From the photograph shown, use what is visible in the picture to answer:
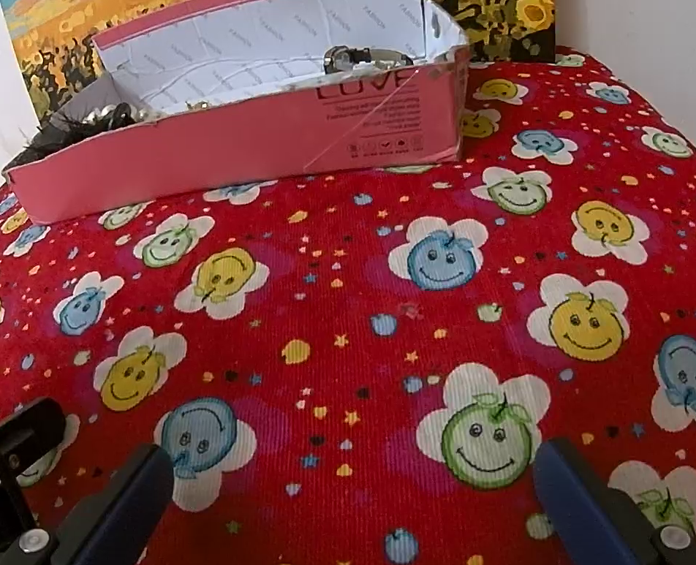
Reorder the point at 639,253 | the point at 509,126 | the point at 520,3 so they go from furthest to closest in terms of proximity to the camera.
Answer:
the point at 520,3 > the point at 509,126 > the point at 639,253

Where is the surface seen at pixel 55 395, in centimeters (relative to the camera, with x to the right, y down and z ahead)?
(-11.8, 4.3, 14.8)

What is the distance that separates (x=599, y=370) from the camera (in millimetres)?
121

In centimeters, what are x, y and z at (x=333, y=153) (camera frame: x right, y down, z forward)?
(-0.7, -6.2, 20.9)

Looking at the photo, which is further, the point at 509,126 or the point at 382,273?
the point at 509,126

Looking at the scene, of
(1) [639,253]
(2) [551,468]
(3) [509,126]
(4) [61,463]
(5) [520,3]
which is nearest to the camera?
(2) [551,468]

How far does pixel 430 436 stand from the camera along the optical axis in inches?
4.61

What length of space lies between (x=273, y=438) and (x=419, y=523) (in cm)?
4.9

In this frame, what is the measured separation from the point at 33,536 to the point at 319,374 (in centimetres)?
9.6

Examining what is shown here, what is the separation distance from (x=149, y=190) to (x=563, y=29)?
1.232 feet

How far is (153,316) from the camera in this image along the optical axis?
16.9 centimetres

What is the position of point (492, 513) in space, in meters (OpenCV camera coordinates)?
(0.037, 0.057, 0.098)

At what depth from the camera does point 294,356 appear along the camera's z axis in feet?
0.473

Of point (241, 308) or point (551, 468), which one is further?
point (241, 308)

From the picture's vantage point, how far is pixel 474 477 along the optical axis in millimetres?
106

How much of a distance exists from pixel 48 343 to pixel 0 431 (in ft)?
0.231

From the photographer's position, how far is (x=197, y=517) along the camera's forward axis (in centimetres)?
10.7

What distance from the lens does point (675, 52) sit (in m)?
0.321

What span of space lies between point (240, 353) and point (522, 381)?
0.303 ft

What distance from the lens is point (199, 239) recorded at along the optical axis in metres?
0.199

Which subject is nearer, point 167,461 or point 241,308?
point 167,461

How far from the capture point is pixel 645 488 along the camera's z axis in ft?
0.300

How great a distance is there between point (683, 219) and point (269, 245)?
7.33 inches
